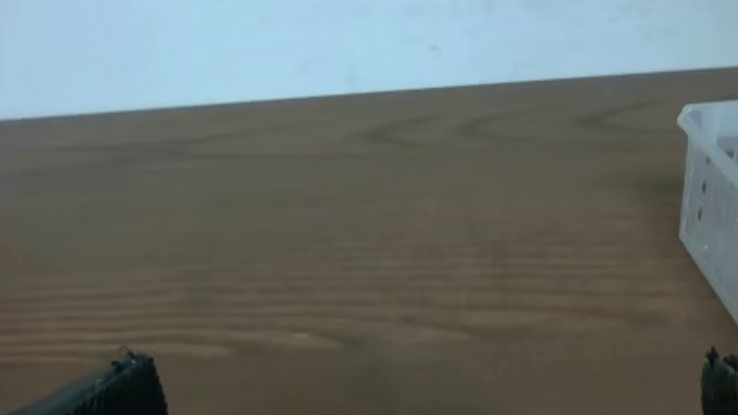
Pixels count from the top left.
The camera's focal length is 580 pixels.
The point at 102,378 and the point at 356,194: which one is nearer to the camera? Answer: the point at 102,378
Depth ordering question: the point at 420,167 in front of the point at 124,38 relative to the camera? Answer: yes
Could you check if the point at 522,229 is closer to the camera than 20 inches? Answer: yes
does the point at 570,271 exceed 9 inches in distance from the camera Answer: yes
